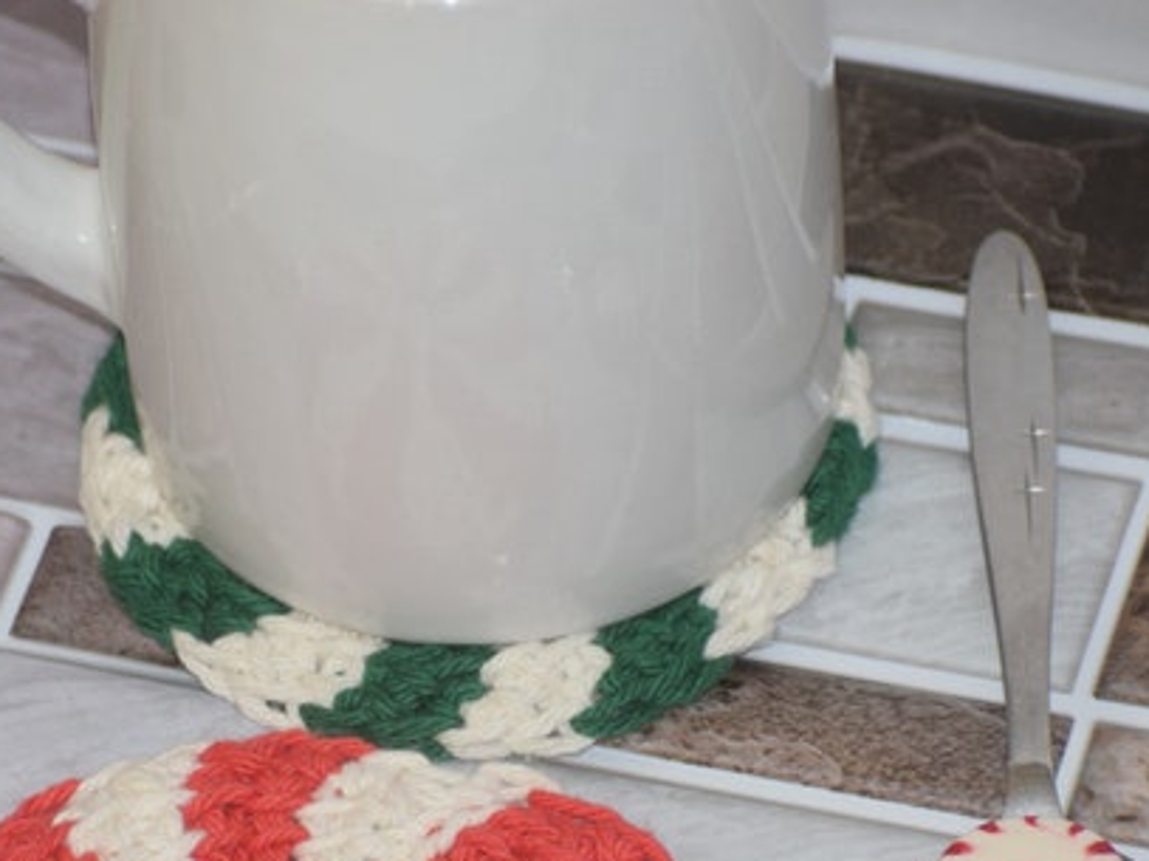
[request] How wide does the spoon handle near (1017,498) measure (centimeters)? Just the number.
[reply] 1.0
